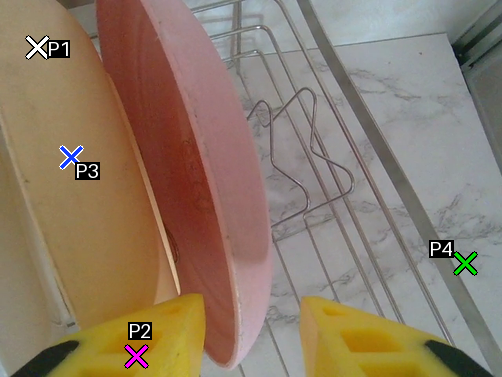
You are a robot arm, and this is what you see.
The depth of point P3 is eight centimetres.
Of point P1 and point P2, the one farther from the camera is point P1.
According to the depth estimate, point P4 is twenty-nine centimetres from the camera.
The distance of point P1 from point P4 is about thirty-five centimetres.
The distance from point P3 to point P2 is five centimetres.
